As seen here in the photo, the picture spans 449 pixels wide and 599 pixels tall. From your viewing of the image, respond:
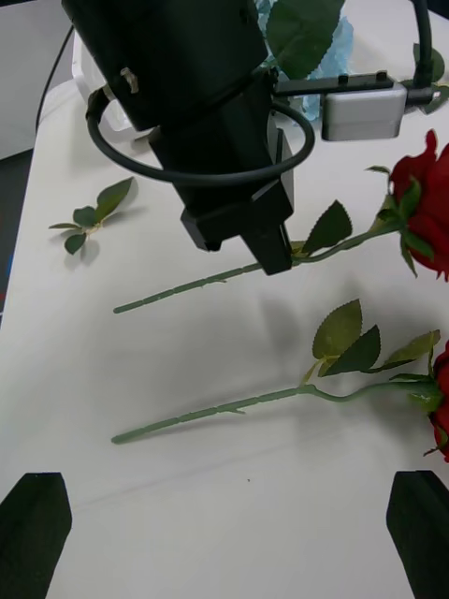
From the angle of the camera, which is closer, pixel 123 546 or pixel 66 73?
pixel 123 546

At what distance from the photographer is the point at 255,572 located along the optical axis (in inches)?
9.33

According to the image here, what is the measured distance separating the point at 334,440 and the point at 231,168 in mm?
204

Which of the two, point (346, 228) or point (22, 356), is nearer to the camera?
point (346, 228)

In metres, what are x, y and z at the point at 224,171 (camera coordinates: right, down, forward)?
(0.002, -0.070, 0.201)

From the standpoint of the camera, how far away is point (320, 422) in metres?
0.280

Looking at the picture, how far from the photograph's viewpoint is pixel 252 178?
18.8cm

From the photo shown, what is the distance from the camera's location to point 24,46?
1878mm

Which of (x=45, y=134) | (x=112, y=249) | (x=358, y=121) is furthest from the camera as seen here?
(x=45, y=134)

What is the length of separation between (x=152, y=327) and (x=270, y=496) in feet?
0.621

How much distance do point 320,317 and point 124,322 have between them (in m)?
0.197

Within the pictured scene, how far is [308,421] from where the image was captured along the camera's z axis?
28.2 cm

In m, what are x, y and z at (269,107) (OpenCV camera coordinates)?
(0.028, -0.108, 0.204)

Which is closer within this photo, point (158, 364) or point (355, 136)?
point (355, 136)

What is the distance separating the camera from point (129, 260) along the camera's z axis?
17.14 inches

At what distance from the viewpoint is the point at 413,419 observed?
0.265m

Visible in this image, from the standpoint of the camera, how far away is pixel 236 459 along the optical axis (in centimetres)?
27.9

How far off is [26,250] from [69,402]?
25.7cm

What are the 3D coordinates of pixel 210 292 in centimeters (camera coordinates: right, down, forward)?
(-1.0, -0.9, 37.8)

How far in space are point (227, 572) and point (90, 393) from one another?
0.189 m

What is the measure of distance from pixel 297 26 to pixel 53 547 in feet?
1.738

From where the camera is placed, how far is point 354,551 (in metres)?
0.231

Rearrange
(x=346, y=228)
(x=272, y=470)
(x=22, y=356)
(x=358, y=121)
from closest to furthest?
(x=358, y=121), (x=346, y=228), (x=272, y=470), (x=22, y=356)
